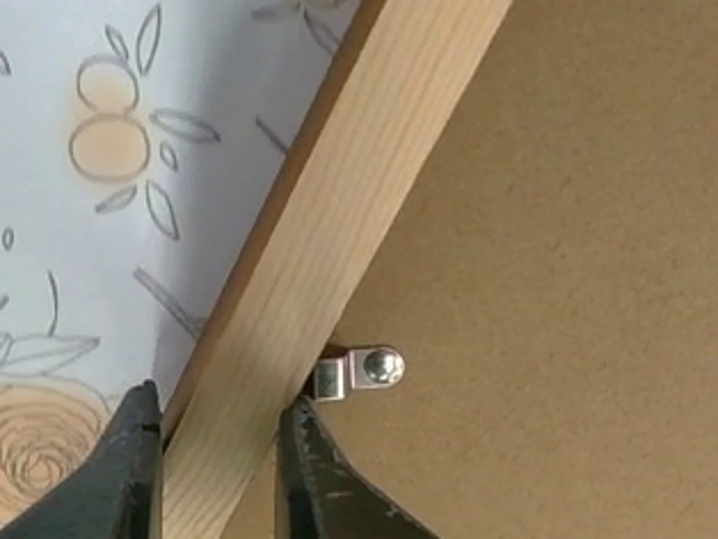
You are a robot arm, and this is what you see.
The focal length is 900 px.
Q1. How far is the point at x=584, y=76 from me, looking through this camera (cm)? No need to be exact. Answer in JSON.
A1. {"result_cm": 14}

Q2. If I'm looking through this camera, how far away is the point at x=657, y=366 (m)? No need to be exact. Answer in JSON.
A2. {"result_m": 0.16}

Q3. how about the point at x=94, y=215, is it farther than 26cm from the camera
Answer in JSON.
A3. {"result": false}

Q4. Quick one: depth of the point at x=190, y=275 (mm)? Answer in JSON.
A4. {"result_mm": 151}

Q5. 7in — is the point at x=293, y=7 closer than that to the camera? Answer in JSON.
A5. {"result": true}

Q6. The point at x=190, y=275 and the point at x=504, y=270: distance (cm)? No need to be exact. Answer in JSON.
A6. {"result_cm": 5}

